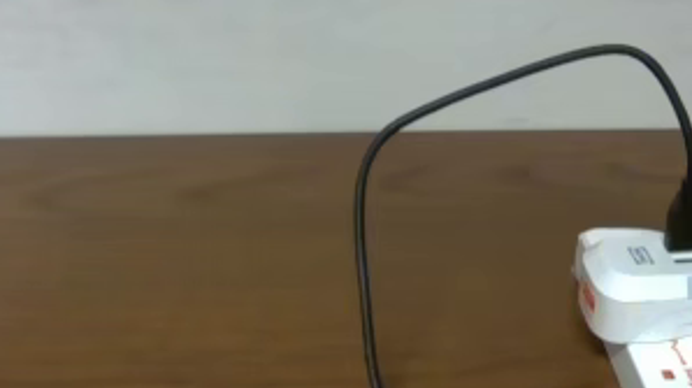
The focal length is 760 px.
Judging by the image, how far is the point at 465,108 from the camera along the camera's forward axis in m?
0.61

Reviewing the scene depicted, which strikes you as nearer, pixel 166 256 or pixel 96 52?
pixel 166 256

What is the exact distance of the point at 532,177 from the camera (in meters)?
0.53

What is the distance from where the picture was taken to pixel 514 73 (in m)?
0.58

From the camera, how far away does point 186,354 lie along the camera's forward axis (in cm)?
38.4

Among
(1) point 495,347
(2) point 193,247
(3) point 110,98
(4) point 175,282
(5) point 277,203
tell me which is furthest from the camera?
(3) point 110,98

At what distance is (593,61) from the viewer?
0.59 metres

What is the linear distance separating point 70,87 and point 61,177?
0.09 m

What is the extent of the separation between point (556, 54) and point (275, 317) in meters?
0.33

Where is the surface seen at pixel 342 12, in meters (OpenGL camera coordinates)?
(0.000, 0.136, -0.586)

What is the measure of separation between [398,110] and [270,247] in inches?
7.94

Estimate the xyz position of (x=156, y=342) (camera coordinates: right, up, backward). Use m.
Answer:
(-0.094, -0.076, -0.394)

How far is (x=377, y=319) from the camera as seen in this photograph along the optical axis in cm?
39.7

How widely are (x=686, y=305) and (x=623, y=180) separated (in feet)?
0.69

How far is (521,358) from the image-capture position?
35.8 cm

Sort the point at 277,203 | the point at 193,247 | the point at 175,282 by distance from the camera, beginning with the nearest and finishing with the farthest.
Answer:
the point at 175,282 → the point at 193,247 → the point at 277,203

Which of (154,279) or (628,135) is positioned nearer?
(154,279)

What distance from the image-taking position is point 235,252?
1.531 ft

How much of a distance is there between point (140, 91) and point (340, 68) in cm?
15.8

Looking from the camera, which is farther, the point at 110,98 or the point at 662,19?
the point at 110,98

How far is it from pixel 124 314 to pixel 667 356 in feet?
0.92

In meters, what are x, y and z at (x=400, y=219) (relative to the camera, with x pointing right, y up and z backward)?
(0.037, -0.017, -0.488)

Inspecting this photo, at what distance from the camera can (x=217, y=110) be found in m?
0.63
